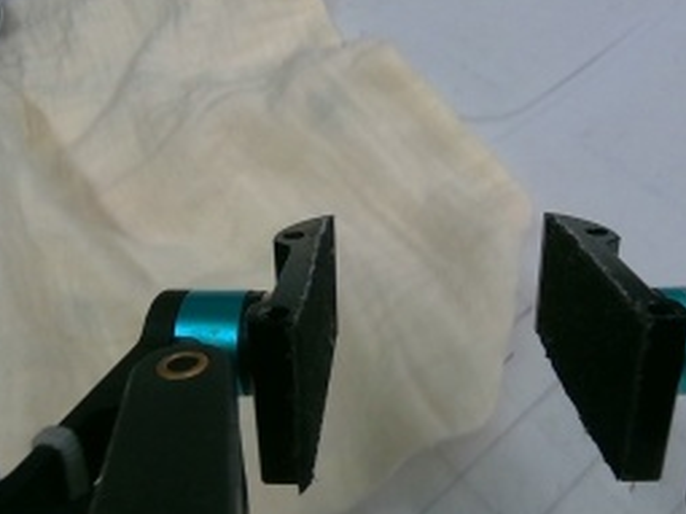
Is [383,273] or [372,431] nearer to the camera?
[372,431]

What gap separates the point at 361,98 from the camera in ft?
0.709

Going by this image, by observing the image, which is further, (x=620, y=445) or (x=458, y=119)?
(x=458, y=119)

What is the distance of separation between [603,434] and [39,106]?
0.785 feet

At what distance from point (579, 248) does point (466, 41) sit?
0.534ft

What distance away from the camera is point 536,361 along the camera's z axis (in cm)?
15.6

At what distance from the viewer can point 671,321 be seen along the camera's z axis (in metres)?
0.069

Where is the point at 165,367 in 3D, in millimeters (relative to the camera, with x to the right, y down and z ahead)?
(-20, 13, 69)

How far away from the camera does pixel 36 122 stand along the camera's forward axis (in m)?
0.234

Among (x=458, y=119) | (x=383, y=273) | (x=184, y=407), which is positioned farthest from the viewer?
(x=458, y=119)

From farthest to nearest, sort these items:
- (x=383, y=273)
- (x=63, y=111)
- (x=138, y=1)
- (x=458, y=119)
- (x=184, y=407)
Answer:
(x=138, y=1)
(x=63, y=111)
(x=458, y=119)
(x=383, y=273)
(x=184, y=407)

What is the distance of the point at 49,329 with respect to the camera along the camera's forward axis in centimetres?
18.2

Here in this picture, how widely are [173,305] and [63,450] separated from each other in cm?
2.3

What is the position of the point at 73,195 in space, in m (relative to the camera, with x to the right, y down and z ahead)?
(-0.094, -0.022, 0.210)

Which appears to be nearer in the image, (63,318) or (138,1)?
(63,318)

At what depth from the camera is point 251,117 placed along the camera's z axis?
0.219 m

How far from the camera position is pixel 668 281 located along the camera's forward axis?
16.3 cm

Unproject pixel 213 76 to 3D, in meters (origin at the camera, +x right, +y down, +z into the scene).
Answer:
(-0.051, -0.072, 0.234)

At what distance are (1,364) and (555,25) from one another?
22.8 cm

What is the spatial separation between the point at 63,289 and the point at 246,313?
13.5cm

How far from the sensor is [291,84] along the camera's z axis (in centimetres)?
22.5

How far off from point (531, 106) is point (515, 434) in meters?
0.117

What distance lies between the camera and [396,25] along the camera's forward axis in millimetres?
238
